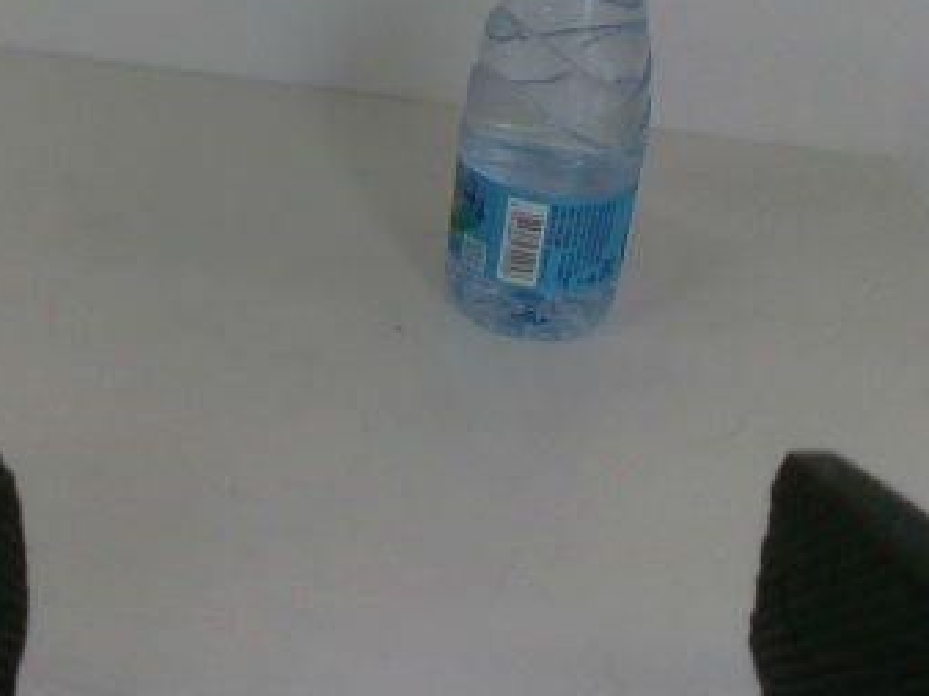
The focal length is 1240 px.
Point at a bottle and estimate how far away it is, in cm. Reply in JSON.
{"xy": [559, 108], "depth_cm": 41.7}
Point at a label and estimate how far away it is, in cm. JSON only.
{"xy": [540, 240], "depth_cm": 44.0}
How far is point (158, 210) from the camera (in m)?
0.539
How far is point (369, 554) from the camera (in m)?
0.356
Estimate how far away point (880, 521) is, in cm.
9.9
